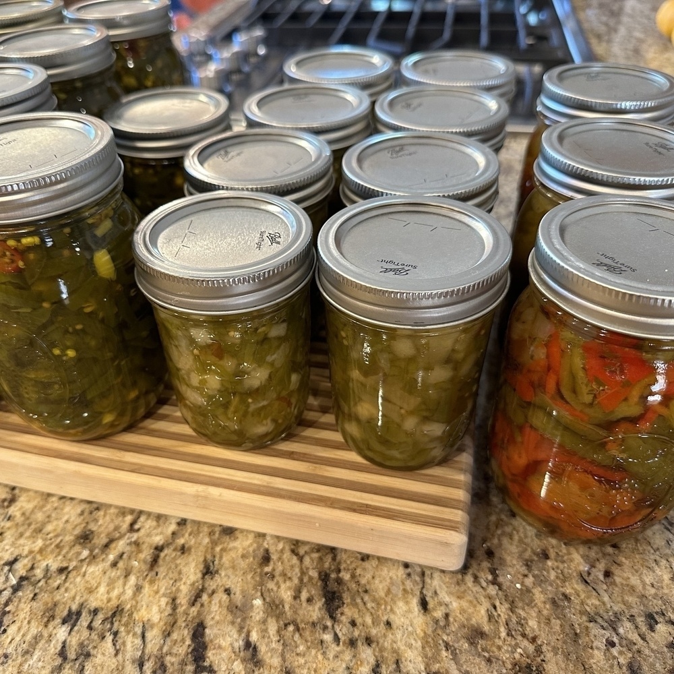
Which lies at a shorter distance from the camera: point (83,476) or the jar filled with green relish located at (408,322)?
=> the jar filled with green relish located at (408,322)
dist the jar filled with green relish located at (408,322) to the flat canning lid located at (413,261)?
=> approx. 2.7 cm
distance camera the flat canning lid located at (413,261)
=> approx. 34.5 cm
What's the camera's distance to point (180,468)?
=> approx. 38.7 cm
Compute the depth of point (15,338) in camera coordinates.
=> approx. 36.6 cm
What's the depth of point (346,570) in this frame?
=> approx. 36.5 cm
